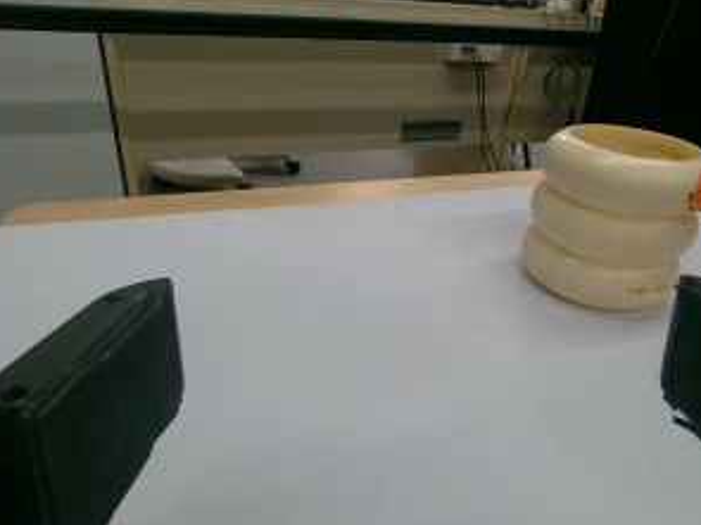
From where this photo was taken, how far away is the cup near (614, 212)? Use feet. Digits only. -> 1.0
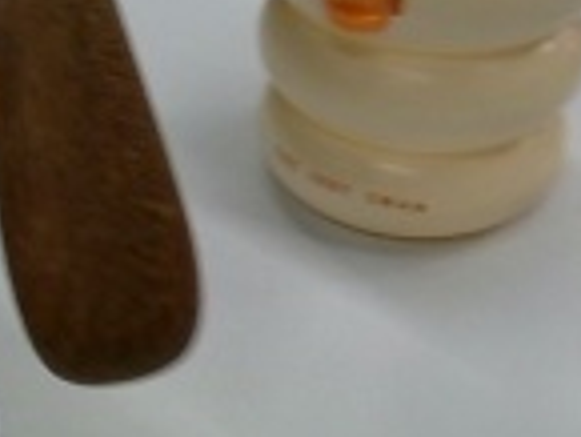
From where this photo was taken, how far away is the cream cup near (434, 34)? Use feet. Digits only. -> 0.8
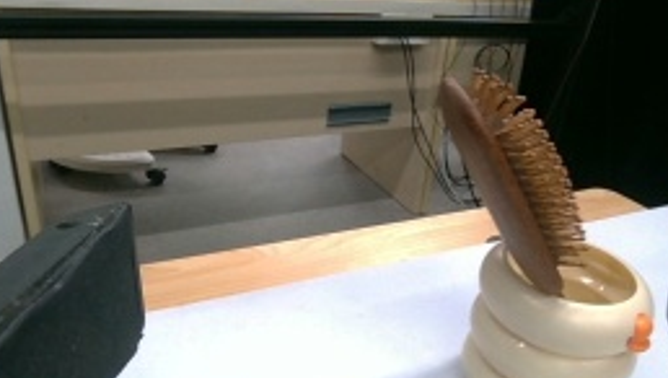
From where this photo was taken, how far away is the desk near (185, 73)? Use feet. Digits only. -> 4.6
